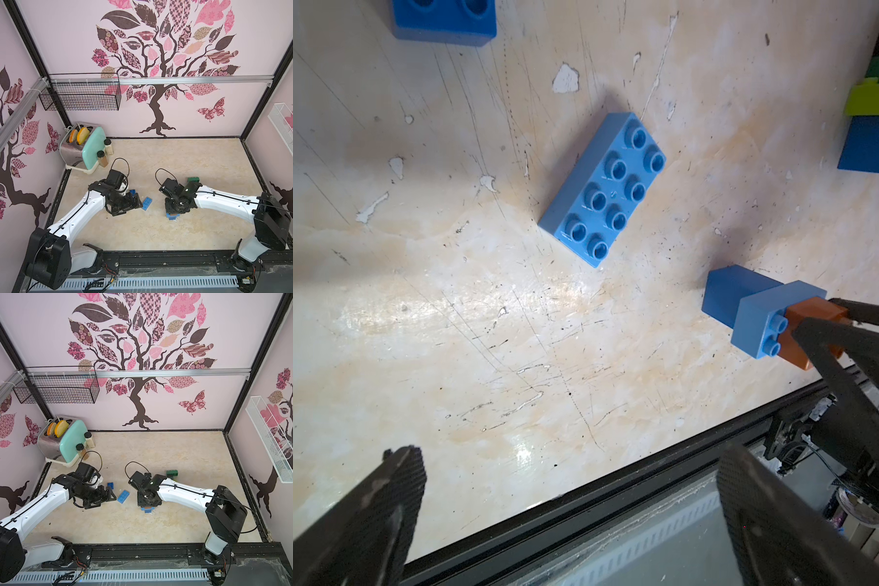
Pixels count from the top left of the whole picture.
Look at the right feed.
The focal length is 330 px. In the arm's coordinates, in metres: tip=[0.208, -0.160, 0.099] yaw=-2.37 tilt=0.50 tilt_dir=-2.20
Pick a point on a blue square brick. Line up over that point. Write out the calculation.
Blue square brick: at (444, 21)
Where the gripper would land: (483, 323)
Error right in the picture ≈ -0.008 m
Error up in the picture ≈ 0.115 m
Picture right, in the arm's axes = (cos(yaw), sin(yaw)) = (cos(-2.37), sin(-2.37)) = (-0.717, -0.697)
Picture up, in the arm's axes = (-sin(yaw), cos(yaw)) = (0.697, -0.717)
Move = error right * picture right + error up * picture up = -0.008 * (-0.717, -0.697) + 0.115 * (0.697, -0.717) = (0.086, -0.077) m
New position = tip + move = (0.208, -0.160) + (0.086, -0.077) = (0.294, -0.237) m
Distance to move = sqrt(0.086^2 + (-0.077)^2) = 0.115 m
Lined up before moving (within 0.02 m)? 0.115 >= 0.02, so no
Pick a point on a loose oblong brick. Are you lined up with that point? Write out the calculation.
Loose oblong brick: at (605, 190)
Where the gripper would land: (483, 323)
Error right in the picture ≈ 0.057 m
Error up in the picture ≈ 0.062 m
Picture right, in the arm's axes = (cos(yaw), sin(yaw)) = (cos(-2.37), sin(-2.37)) = (-0.717, -0.697)
Picture up, in the arm's axes = (-sin(yaw), cos(yaw)) = (0.697, -0.717)
Move = error right * picture right + error up * picture up = 0.057 * (-0.717, -0.697) + 0.062 * (0.697, -0.717) = (0.002, -0.084) m
New position = tip + move = (0.208, -0.160) + (0.002, -0.084) = (0.210, -0.244) m
Distance to move = sqrt(0.002^2 + (-0.084)^2) = 0.084 m
Lined up (within 0.02 m)? 0.084 >= 0.02, so no
